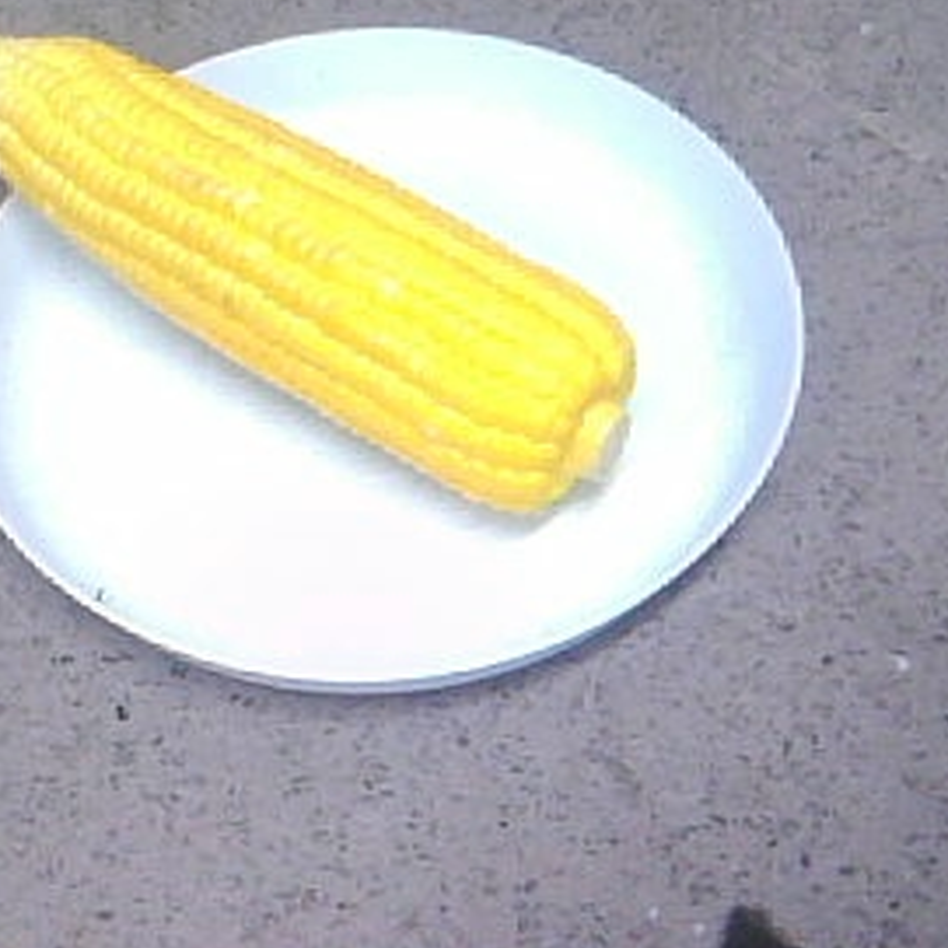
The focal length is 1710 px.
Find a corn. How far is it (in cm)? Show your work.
Position in the image: (421, 334)
Edge pixels: (210, 341), (317, 148)
Apparent span = sqrt((317 - 210)^2 + (341 - 148)^2) = 221 px
Physical span: about 4.4 cm
Depth = focal length * physical span / apparent span = 1710 * 4.4 / 221 = 34.0 cm
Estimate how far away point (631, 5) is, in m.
0.45
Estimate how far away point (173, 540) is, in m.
0.36
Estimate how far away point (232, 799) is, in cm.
33.4
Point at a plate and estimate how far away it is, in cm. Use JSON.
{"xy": [211, 515], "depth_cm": 36.4}
